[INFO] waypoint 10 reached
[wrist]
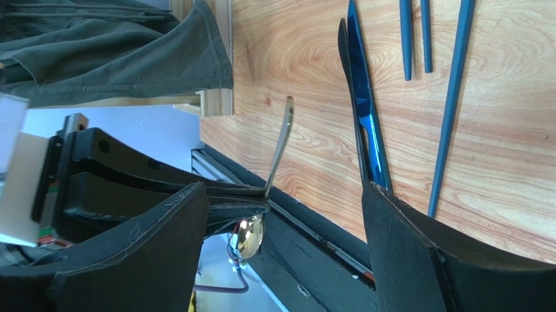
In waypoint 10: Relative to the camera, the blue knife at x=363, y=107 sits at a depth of 318 millimeters.
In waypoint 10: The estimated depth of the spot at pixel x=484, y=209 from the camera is 232 millimeters.
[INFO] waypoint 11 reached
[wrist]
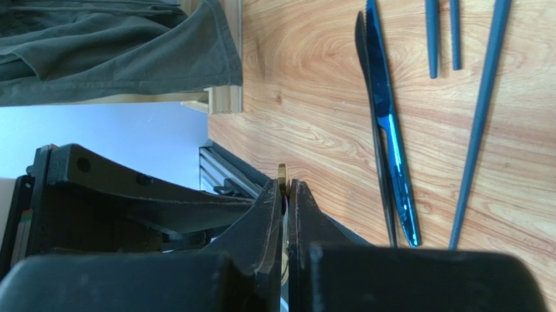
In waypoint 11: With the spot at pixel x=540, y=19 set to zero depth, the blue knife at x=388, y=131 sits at 103 millimeters.
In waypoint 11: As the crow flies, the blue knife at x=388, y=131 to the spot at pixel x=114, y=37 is 383 millimeters.
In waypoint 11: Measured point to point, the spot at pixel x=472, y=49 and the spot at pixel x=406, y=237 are 149 millimeters apart.
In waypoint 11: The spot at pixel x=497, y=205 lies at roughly 221 millimeters from the camera.
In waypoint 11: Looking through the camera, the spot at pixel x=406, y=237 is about 286 millimeters away.
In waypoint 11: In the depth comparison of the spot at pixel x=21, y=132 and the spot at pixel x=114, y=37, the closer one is the spot at pixel x=114, y=37.
